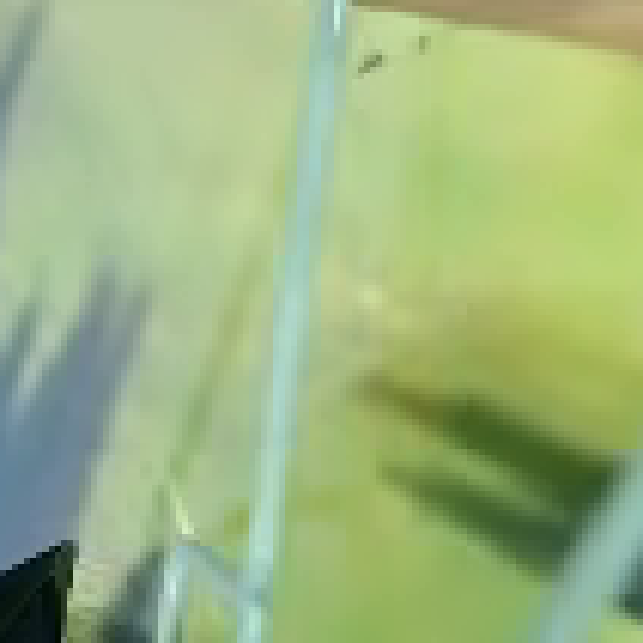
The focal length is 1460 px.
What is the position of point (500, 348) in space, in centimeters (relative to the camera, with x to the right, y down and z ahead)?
(2.3, 0.3, 18.6)

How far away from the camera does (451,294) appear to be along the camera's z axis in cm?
18.9

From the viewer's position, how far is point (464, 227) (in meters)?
0.186

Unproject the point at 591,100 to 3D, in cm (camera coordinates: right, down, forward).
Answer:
(3.2, -2.6, 17.5)

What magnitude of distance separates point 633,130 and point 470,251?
26 millimetres

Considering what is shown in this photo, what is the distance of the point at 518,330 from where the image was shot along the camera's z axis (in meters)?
0.184

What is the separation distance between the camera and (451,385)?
0.190 metres

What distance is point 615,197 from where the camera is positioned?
17.5 centimetres

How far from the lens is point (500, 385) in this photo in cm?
18.7

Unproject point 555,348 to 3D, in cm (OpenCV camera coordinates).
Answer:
(2.9, 0.3, 18.2)

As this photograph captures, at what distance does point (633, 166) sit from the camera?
17.4 cm

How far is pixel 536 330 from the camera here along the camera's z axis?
0.183 m

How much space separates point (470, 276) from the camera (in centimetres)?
18.7
